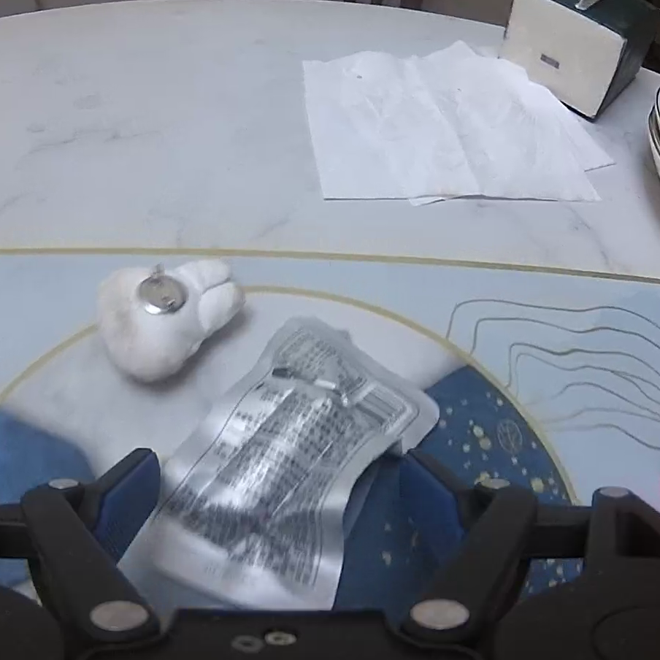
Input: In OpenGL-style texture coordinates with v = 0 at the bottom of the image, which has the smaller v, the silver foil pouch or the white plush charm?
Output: the silver foil pouch
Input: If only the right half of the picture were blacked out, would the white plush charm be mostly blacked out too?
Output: no
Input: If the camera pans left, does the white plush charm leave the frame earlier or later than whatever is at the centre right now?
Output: later
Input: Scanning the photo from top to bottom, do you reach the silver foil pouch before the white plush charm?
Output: no
